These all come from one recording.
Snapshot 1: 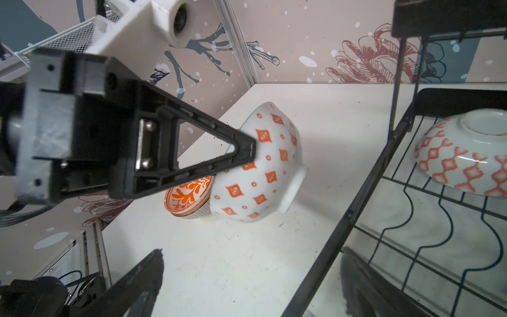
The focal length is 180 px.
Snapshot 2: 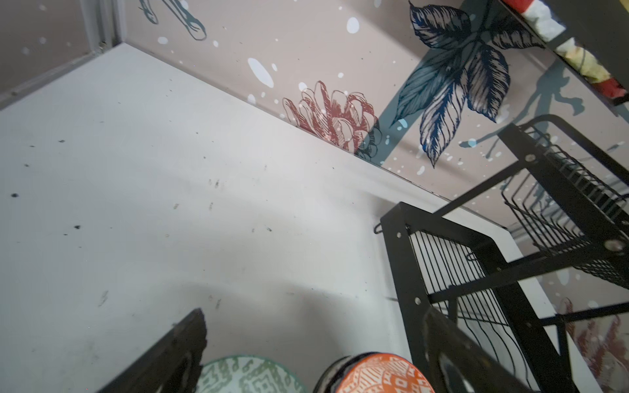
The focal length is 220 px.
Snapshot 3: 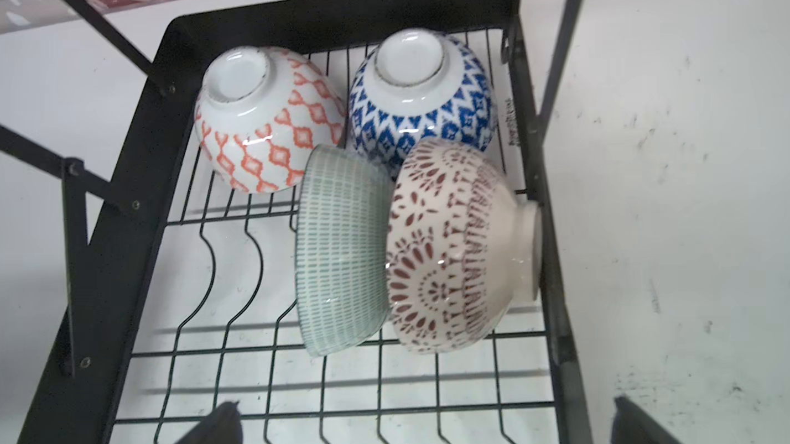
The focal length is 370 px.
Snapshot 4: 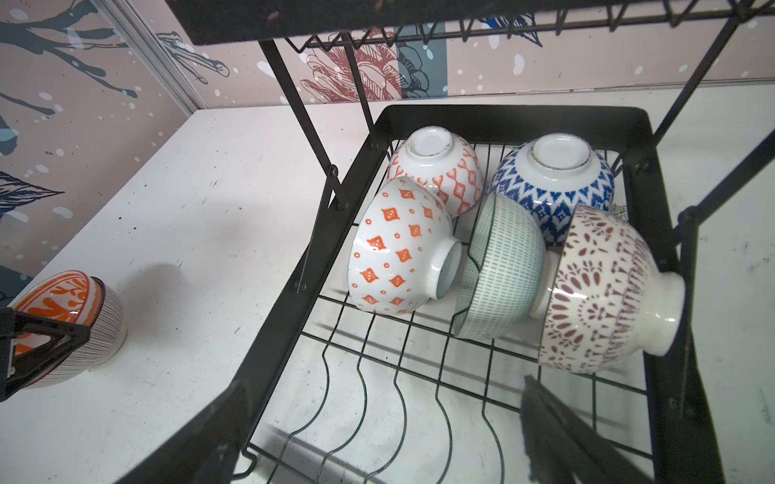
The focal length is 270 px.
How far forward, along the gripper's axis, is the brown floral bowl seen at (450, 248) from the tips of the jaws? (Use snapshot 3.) 75 mm
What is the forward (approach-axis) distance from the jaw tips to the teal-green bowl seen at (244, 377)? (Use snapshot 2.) 15 mm
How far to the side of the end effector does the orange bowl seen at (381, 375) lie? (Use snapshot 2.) 53 mm to the right
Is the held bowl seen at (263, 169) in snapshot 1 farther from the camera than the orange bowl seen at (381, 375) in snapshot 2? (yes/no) no
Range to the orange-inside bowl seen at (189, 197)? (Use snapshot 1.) 398 mm
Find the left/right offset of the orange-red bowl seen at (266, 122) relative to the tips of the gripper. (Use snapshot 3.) 112 mm to the left
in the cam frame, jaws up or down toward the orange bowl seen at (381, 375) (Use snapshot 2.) down
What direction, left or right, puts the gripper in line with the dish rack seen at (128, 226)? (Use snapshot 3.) left
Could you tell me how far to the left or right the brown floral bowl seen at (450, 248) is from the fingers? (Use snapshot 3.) 9 mm to the right
